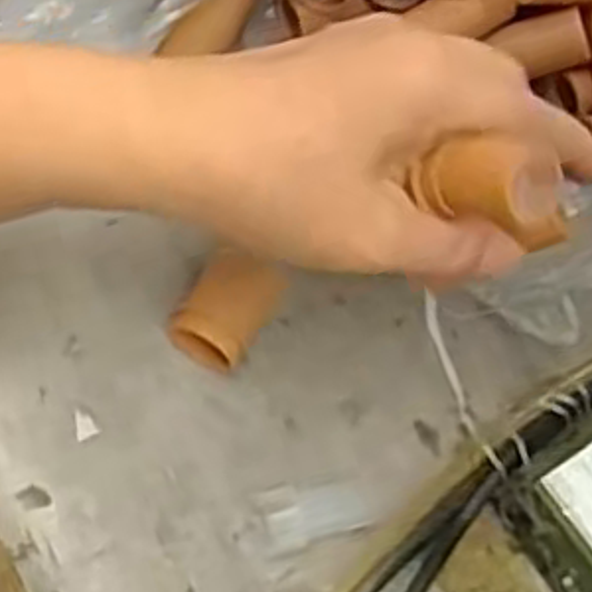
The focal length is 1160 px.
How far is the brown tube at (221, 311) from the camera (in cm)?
38.3
